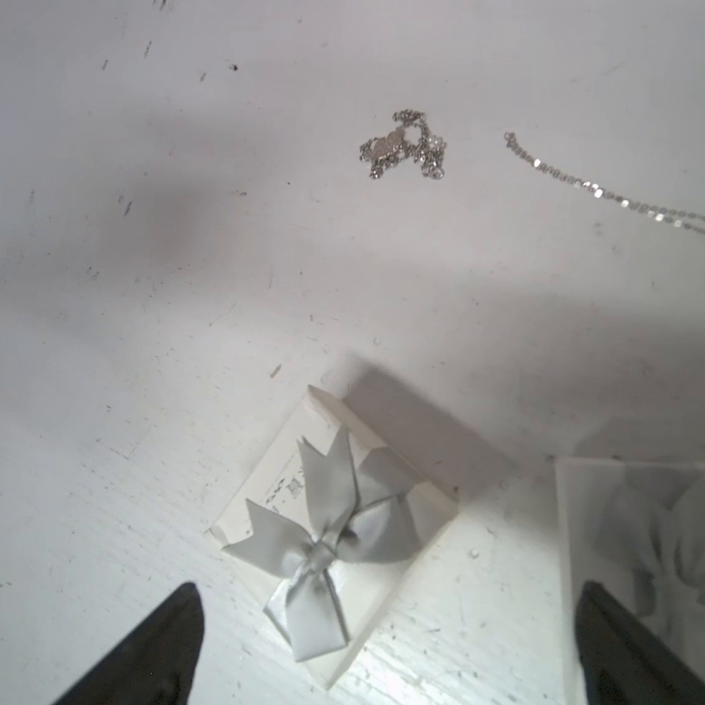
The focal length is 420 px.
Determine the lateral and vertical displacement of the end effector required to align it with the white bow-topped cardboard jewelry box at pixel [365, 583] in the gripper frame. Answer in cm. left: 0.9 centimeters, down: 4.3 centimeters
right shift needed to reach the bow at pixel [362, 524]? no
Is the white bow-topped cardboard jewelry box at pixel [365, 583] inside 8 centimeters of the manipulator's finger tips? yes
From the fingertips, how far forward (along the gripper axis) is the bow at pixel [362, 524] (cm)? 4.8 centimeters
